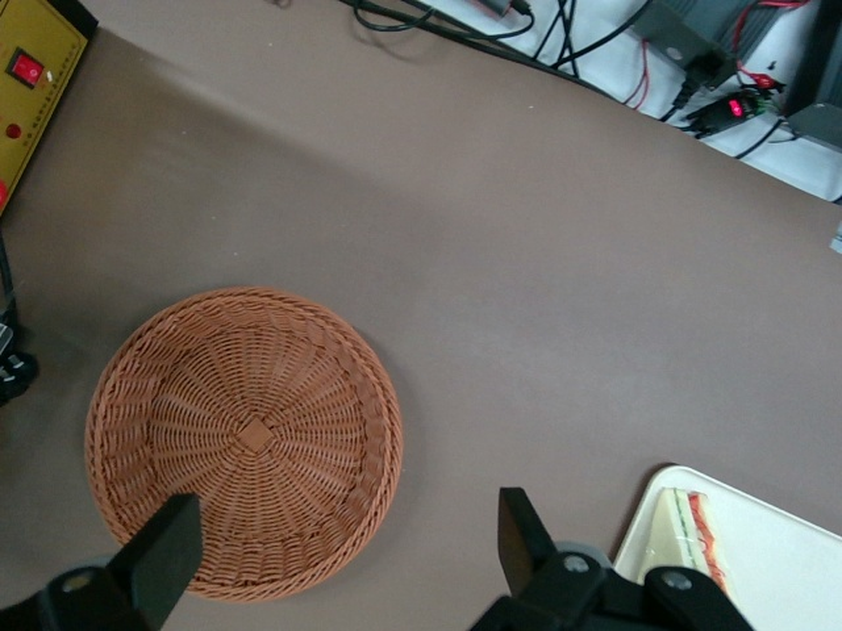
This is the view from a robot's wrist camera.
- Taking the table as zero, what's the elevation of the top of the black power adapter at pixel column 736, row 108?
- 2.2 cm
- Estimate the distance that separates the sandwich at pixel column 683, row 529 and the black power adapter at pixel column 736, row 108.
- 45.0 cm
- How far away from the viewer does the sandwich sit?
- 52.8 cm
